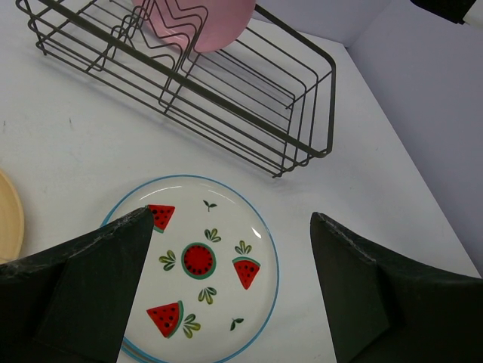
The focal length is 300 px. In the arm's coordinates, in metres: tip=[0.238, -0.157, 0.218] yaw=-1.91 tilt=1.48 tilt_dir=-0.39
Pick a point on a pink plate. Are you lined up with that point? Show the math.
Pink plate: pixel (175, 19)
Going straight down, the gripper lands at: (142, 296)
Offset right in the image ≈ -0.038 m, after correcting for the viewing angle (in raw pixels, the point is right of the landing spot)
Offset up in the image ≈ 0.409 m
Image right, in the arm's axes = (cos(yaw), sin(yaw)) = (cos(-1.91), sin(-1.91)) = (-0.333, -0.943)
Image up, in the arm's axes = (-sin(yaw), cos(yaw)) = (0.943, -0.333)
Move = offset right × image right + offset up × image up = -0.038 × (-0.333, -0.943) + 0.409 × (0.943, -0.333) = (0.398, -0.100) m
Target = tip + move = (0.238, -0.157) + (0.398, -0.100) = (0.636, -0.257) m
Distance to move = √(0.398² + (-0.100)²) = 0.410 m
Lined up (within 0.02 m)? 0.410 ≥ 0.02, so no
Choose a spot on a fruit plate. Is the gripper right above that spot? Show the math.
Fruit plate: pixel (204, 304)
Going straight down, the gripper lands at: (142, 296)
Offset right in the image ≈ 0.068 m
Offset up in the image ≈ 0.000 m
Image right, in the arm's axes = (cos(yaw), sin(yaw)) = (cos(-1.91), sin(-1.91)) = (-0.333, -0.943)
Image up, in the arm's axes = (-sin(yaw), cos(yaw)) = (0.943, -0.333)
Move = offset right × image right + offset up × image up = 0.068 × (-0.333, -0.943) + 0.000 × (0.943, -0.333) = (-0.023, -0.064) m
Target = tip + move = (0.238, -0.157) + (-0.023, -0.064) = (0.215, -0.221) m
Distance to move = √((-0.023)² + (-0.064)²) = 0.068 m
Lined up (within 0.02 m)? 0.068 ≥ 0.02, so no
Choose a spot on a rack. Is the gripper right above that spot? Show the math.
Rack: pixel (262, 103)
Going straight down, the gripper lands at: (142, 296)
Offset right in the image ≈ 0.148 m
Offset up in the image ≈ 0.355 m
Image right, in the arm's axes = (cos(yaw), sin(yaw)) = (cos(-1.91), sin(-1.91)) = (-0.333, -0.943)
Image up, in the arm's axes = (-sin(yaw), cos(yaw)) = (0.943, -0.333)
Move = offset right × image right + offset up × image up = 0.148 × (-0.333, -0.943) + 0.355 × (0.943, -0.333) = (0.285, -0.258) m
Target = tip + move = (0.238, -0.157) + (0.285, -0.258) = (0.523, -0.415) m
Distance to move = √(0.285² + (-0.258)²) = 0.384 m
Lined up (within 0.02 m)? 0.384 ≥ 0.02, so no
